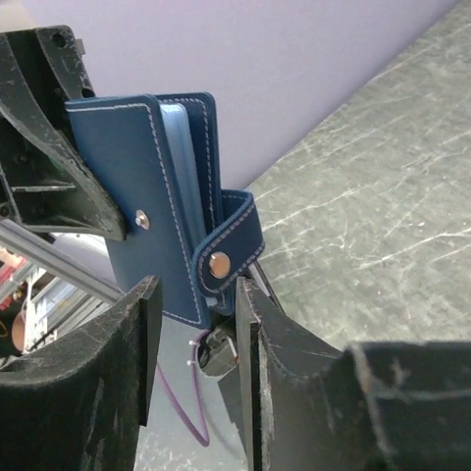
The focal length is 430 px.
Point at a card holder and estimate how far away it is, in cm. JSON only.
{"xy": [120, 131], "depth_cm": 17.5}
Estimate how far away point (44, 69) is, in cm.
22.3
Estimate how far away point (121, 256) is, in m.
0.21
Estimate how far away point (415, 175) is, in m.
0.57
